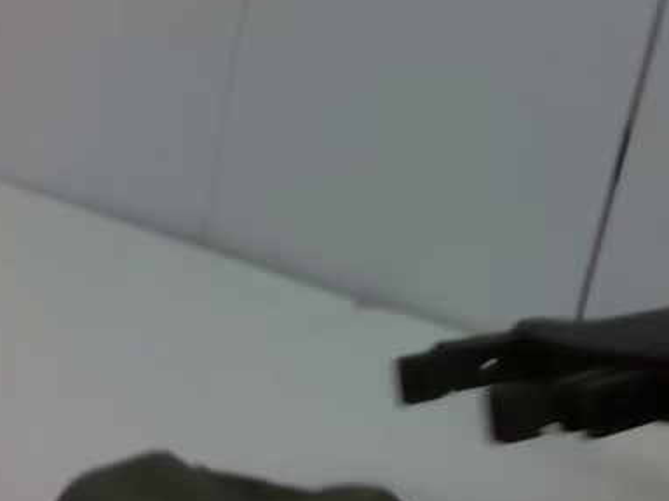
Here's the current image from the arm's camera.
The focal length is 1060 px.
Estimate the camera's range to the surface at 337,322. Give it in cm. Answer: 86.3 centimetres.
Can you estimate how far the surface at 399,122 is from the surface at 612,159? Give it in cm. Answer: 18.0 centimetres.
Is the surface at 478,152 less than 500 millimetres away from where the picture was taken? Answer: Nope.
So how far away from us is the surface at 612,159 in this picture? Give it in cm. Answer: 84.0 centimetres.
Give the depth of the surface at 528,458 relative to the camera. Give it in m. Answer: 0.654 metres.
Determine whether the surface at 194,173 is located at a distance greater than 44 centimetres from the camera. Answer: Yep.
